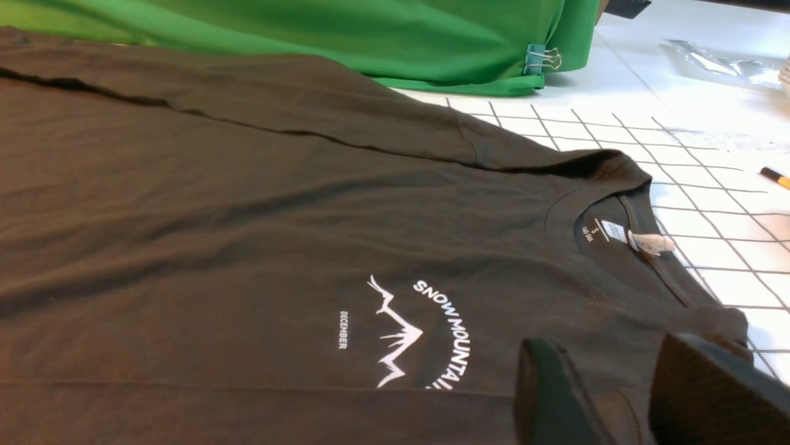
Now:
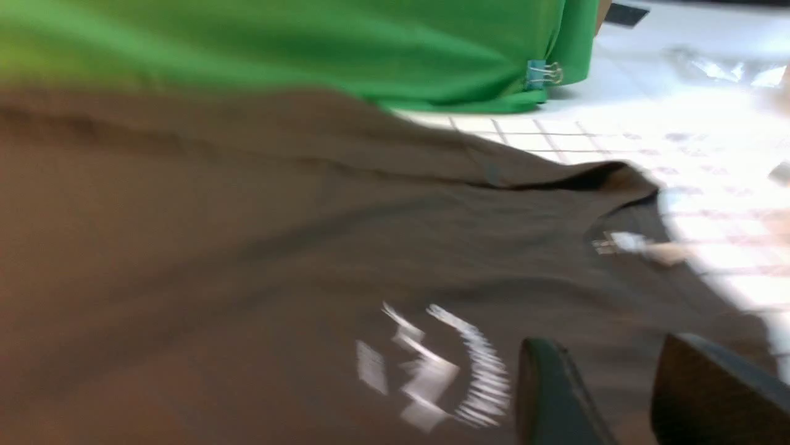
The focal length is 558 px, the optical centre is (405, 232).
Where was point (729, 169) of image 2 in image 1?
[721, 166]
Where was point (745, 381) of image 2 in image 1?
on the gripper
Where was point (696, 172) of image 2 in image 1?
[689, 167]
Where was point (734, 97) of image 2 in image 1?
[729, 96]
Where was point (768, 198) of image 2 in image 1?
[758, 199]
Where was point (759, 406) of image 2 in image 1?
on the gripper
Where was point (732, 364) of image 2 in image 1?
on the gripper
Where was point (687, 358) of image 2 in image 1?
on the gripper
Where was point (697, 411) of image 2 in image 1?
on the gripper
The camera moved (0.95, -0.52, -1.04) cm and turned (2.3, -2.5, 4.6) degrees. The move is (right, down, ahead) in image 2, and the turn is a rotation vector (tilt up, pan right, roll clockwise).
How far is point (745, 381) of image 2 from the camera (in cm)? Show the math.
Same point in image 1: it moves with the camera, so can't triangulate
Depth by eye ≈ 8.9 cm
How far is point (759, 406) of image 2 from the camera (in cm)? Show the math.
Same point in image 1: it moves with the camera, so can't triangulate
Depth by eye ≈ 8.3 cm
